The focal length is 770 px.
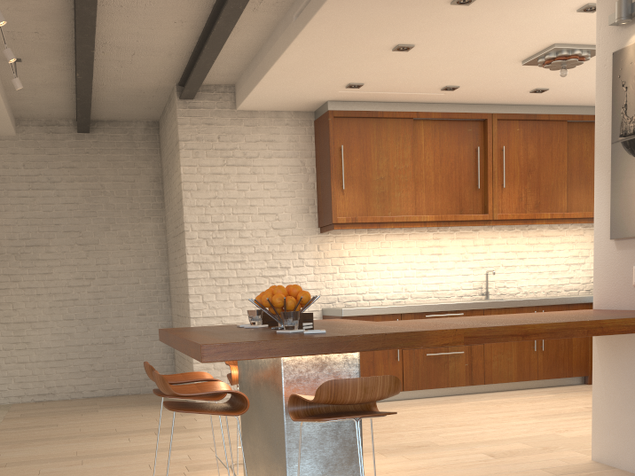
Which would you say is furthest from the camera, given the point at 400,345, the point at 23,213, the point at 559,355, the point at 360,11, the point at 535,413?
the point at 23,213

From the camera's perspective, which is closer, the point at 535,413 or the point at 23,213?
the point at 535,413

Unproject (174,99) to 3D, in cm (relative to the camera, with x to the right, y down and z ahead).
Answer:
(-135, -126, 764)

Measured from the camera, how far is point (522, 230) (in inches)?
335

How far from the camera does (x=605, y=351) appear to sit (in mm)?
4531

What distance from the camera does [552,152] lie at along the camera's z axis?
26.8 ft

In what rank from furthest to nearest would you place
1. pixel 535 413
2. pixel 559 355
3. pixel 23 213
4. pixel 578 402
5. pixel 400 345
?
pixel 23 213, pixel 559 355, pixel 578 402, pixel 535 413, pixel 400 345

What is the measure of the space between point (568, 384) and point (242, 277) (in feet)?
11.6

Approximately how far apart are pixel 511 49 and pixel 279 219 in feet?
8.67

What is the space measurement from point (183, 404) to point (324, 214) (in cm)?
433

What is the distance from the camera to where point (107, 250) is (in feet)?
28.6

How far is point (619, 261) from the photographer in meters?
4.46

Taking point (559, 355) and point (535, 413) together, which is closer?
point (535, 413)

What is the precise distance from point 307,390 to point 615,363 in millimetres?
2033

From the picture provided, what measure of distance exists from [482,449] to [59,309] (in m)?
5.33

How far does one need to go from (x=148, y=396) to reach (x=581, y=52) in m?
5.40

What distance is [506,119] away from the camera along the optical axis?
26.3 ft

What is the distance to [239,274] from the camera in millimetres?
7572

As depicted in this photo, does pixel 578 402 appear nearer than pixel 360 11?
No

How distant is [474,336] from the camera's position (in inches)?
131

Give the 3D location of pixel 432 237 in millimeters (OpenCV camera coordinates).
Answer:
(1184, 4, 8196)

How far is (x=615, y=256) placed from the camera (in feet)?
14.7

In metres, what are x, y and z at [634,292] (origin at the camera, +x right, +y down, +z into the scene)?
(1.74, 0.30, 4.32)
